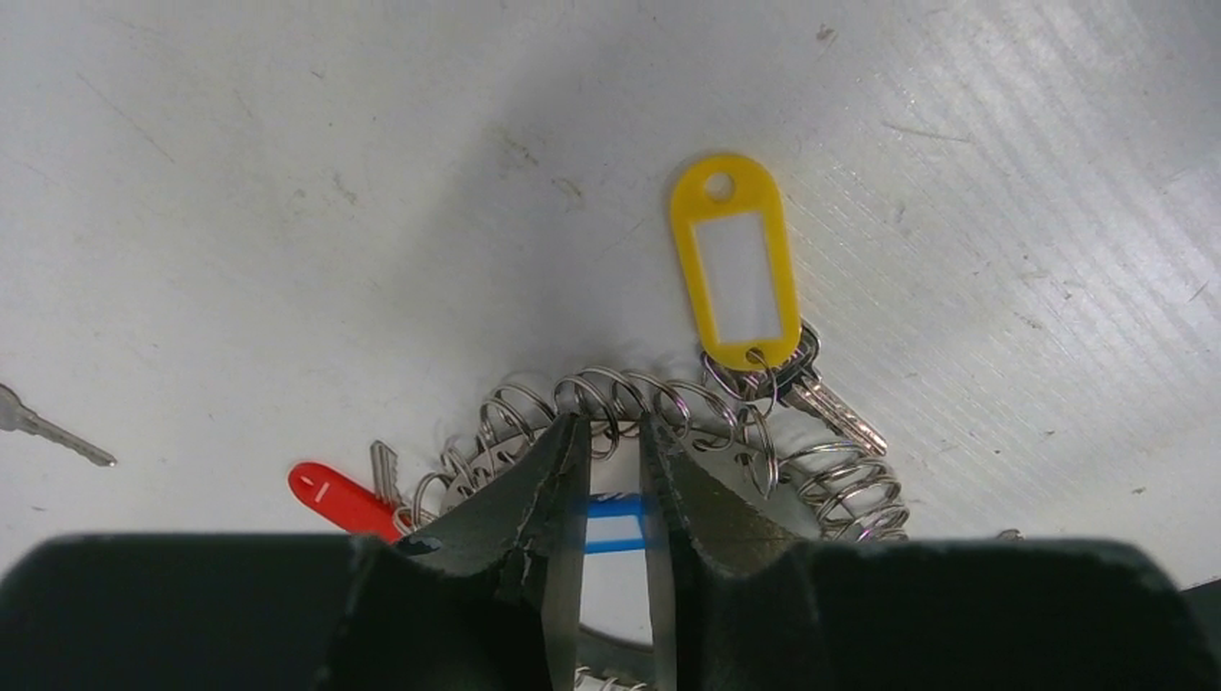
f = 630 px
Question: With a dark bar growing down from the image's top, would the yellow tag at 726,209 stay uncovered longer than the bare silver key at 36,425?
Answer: no

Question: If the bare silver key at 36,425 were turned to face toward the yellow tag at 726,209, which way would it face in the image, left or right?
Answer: right

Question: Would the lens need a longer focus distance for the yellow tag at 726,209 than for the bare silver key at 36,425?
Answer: no

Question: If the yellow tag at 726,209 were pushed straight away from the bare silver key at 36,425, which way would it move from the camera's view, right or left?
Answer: right

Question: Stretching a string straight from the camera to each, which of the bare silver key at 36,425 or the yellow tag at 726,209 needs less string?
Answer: the yellow tag

